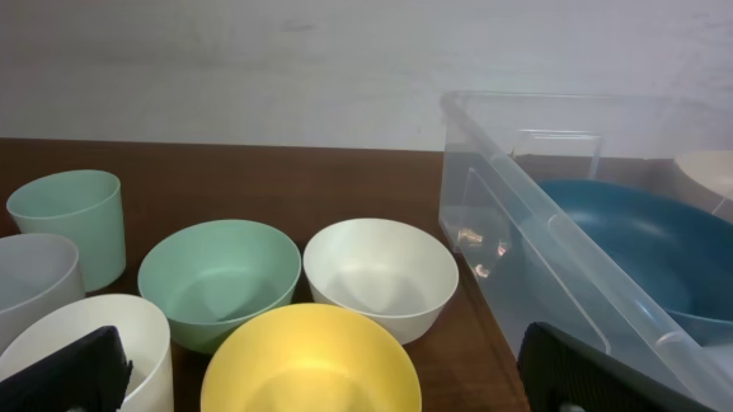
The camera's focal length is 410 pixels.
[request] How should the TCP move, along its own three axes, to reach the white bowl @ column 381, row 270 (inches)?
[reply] 2.0 in right, 6.0 in down and 9.5 in forward
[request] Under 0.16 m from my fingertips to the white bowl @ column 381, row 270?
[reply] no
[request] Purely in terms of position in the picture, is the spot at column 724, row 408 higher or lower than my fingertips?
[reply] lower
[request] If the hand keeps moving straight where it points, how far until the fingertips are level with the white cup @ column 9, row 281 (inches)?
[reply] 6.0 in
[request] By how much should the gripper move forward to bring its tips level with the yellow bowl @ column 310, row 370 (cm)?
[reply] 13.2 cm
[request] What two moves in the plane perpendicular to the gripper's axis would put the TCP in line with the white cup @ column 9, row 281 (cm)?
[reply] 21.4 cm left and 9.7 cm down
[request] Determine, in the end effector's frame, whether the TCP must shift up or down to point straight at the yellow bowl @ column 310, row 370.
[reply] down
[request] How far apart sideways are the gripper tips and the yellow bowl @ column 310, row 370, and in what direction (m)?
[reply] 0.011 m left
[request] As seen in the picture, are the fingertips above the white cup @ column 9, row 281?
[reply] no
